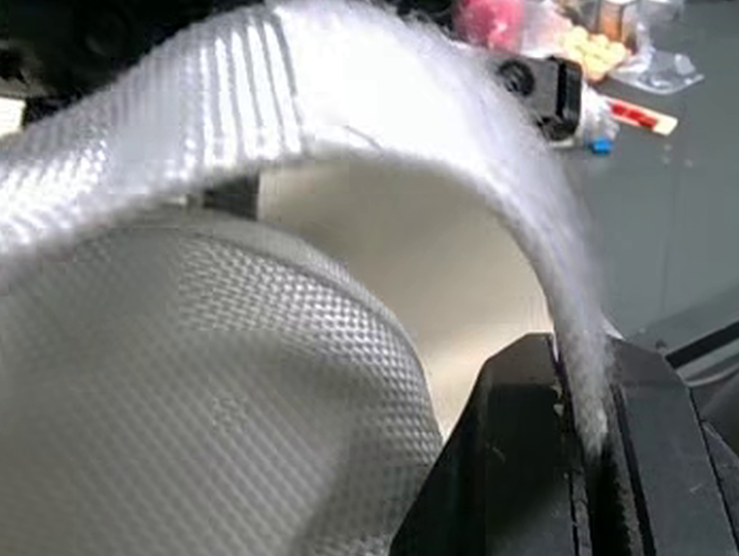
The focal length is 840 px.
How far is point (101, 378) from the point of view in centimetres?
9.5

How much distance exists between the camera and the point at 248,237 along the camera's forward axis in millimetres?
109

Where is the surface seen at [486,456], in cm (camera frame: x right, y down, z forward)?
(1.0, 1.5, 6.9)

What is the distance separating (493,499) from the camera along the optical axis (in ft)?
0.21

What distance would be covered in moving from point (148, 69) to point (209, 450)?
0.04 metres

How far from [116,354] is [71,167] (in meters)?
0.03

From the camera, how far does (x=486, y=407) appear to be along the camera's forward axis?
0.07 m

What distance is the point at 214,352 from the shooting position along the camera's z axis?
0.10 meters

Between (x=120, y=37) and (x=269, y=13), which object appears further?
(x=120, y=37)

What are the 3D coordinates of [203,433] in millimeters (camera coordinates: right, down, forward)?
(-18, 17, 93)

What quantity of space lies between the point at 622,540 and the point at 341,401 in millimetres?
43

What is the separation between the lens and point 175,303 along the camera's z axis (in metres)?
0.10

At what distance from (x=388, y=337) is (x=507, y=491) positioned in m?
0.04

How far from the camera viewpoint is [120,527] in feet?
0.29

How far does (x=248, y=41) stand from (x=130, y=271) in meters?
0.04

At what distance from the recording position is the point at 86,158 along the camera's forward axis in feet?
0.22

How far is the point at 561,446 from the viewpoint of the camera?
0.07m

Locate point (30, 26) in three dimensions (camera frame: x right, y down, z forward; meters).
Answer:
(-0.040, -0.030, 0.106)
